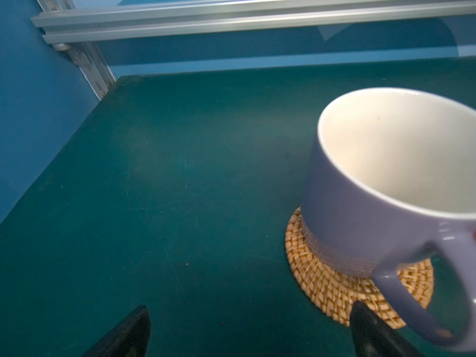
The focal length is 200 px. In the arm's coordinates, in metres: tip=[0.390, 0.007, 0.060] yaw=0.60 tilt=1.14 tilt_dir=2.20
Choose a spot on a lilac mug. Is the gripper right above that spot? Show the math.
Lilac mug: pixel (417, 171)
Spot straight below the gripper: (251, 329)
Offset right in the image ≈ 0.110 m
Offset up in the image ≈ 0.072 m
Image right, in the arm's axes = (cos(yaw), sin(yaw)) = (cos(0.60), sin(0.60)) = (0.825, 0.565)
Image up, in the arm's axes = (-sin(yaw), cos(yaw)) = (-0.565, 0.825)
Move = offset right · image right + offset up · image up = 0.110 · (0.825, 0.565) + 0.072 · (-0.565, 0.825) = (0.050, 0.122) m
Goal = tip + move = (0.390, 0.007) + (0.050, 0.122) = (0.440, 0.129) m
Length of the move = √(0.050² + 0.122²) = 0.132 m
Lined up (within 0.02 m)? 0.132 ≥ 0.02, so no
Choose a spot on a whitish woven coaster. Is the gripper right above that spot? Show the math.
Whitish woven coaster: pixel (332, 289)
Spot straight below the gripper: (251, 329)
Offset right in the image ≈ 0.057 m
Offset up in the image ≈ 0.021 m
Image right, in the arm's axes = (cos(yaw), sin(yaw)) = (cos(0.60), sin(0.60)) = (0.825, 0.565)
Image up, in the arm's axes = (-sin(yaw), cos(yaw)) = (-0.565, 0.825)
Move = offset right · image right + offset up · image up = 0.057 · (0.825, 0.565) + 0.021 · (-0.565, 0.825) = (0.035, 0.050) m
Goal = tip + move = (0.390, 0.007) + (0.035, 0.050) = (0.425, 0.057) m
Length of the move = √(0.035² + 0.050²) = 0.061 m
Lined up (within 0.02 m)? 0.061 ≥ 0.02, so no
